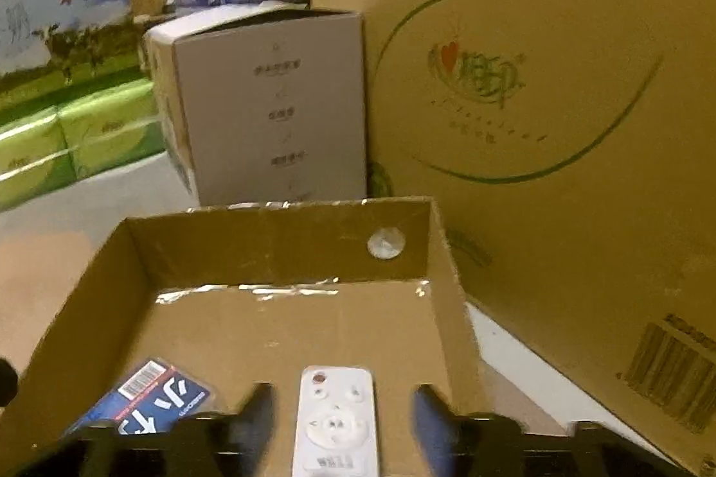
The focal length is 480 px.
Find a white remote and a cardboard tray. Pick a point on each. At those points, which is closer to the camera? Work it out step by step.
White remote: at (336, 474), depth ≈ 20.1 cm
Cardboard tray: at (243, 297), depth ≈ 32.8 cm
Depths: 20.1 < 32.8
Closer to the camera: white remote
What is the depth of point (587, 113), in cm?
18.3
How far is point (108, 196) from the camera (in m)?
0.488
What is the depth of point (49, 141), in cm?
48.8
